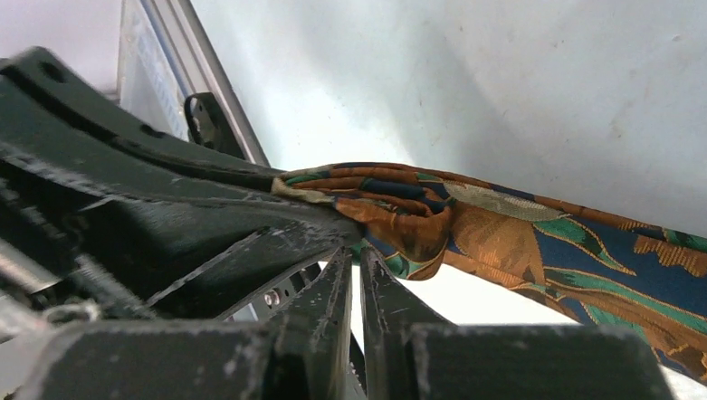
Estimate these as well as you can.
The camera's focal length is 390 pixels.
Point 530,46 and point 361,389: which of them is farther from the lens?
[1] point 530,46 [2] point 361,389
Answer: [2]
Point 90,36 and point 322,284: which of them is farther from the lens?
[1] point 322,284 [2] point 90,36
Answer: [2]
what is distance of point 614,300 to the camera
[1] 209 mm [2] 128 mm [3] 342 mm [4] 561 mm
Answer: [2]
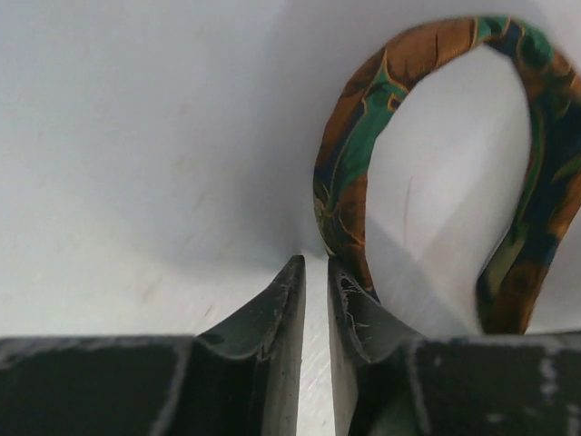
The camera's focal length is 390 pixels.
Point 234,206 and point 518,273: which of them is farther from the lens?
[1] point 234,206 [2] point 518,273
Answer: [2]
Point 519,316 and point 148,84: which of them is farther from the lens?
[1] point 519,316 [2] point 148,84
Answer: [1]
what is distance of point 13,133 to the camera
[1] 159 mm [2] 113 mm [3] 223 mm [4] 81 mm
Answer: [2]
